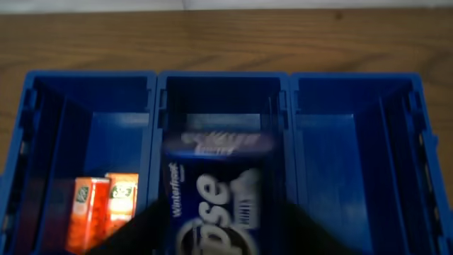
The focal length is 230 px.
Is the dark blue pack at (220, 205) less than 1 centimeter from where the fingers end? no
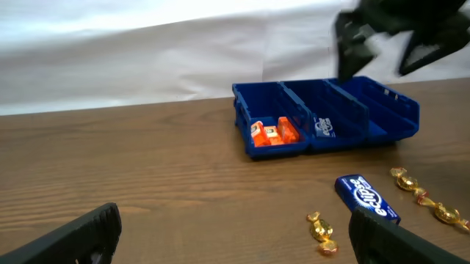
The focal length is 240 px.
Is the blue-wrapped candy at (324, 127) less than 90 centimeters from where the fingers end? yes
